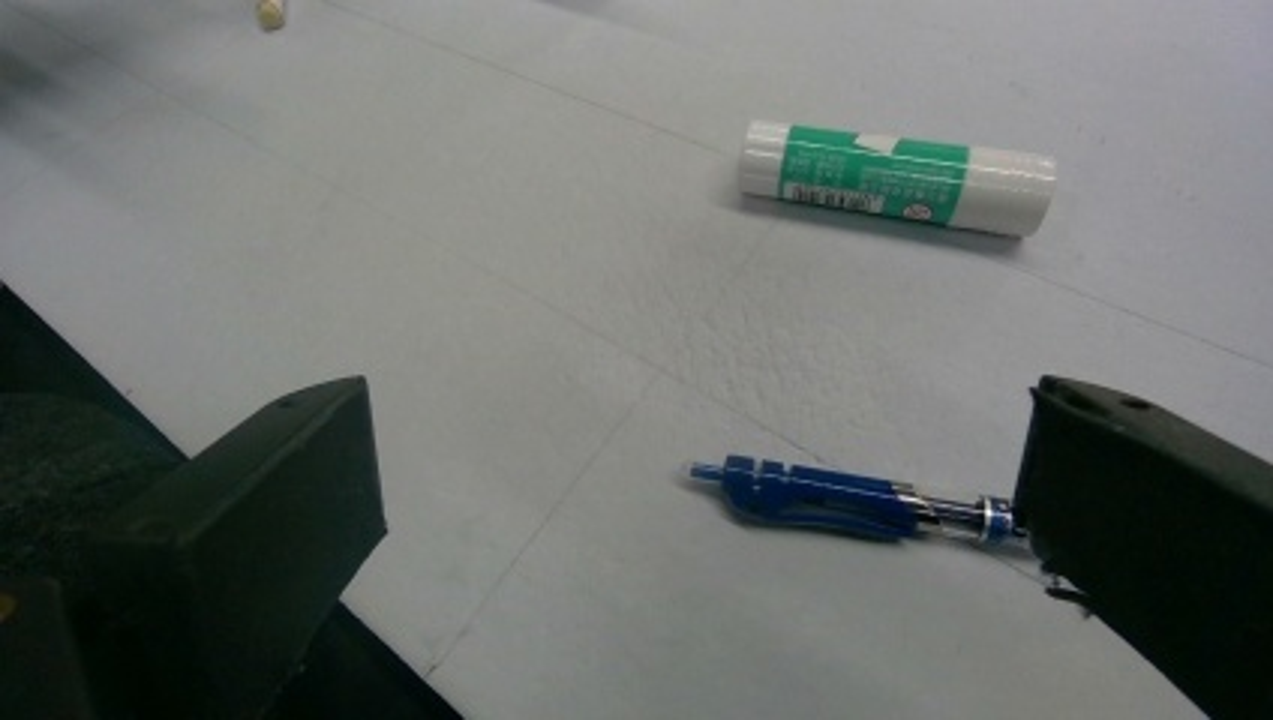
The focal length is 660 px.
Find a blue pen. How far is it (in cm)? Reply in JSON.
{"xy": [779, 493], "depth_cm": 17.8}
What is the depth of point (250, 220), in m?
0.27
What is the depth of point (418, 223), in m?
0.26
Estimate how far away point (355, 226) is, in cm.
26.0
